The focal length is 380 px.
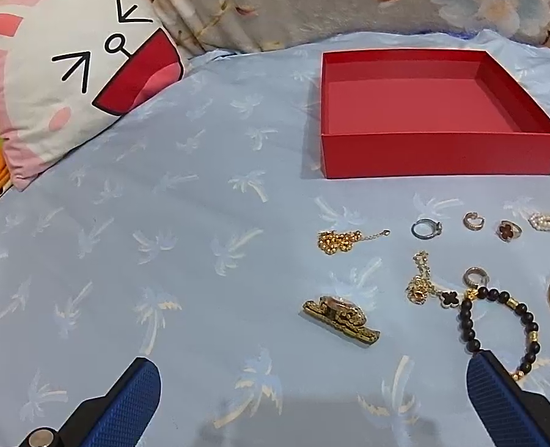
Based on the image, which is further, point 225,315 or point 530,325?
point 225,315

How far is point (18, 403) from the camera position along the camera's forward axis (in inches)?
8.74

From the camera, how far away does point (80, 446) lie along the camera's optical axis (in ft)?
0.21

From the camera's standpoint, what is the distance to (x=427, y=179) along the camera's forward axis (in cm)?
33.2

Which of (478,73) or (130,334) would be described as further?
(478,73)

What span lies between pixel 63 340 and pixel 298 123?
345 mm

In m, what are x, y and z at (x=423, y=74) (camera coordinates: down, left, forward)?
(-0.220, -0.211, 0.486)

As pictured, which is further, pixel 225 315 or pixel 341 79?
pixel 341 79

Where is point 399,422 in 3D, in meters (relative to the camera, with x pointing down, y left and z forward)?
(0.111, -0.068, 0.181)

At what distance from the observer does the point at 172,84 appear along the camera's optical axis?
0.59 meters

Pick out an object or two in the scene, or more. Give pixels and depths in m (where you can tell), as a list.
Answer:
- empty red box (436, 119): 0.407 m
- cat-face cushion (78, 58): 0.478 m
- dark gold brooch (342, 319): 0.232 m
- black bead bracelet (497, 324)
- gold chain (341, 240)

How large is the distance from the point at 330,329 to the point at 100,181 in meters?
0.35

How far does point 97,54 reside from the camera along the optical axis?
495 millimetres

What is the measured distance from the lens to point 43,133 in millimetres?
472

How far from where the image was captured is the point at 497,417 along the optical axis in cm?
7.8

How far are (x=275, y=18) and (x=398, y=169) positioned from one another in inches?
17.29

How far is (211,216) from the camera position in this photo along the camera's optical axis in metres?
0.34

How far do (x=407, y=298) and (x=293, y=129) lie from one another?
0.862 feet
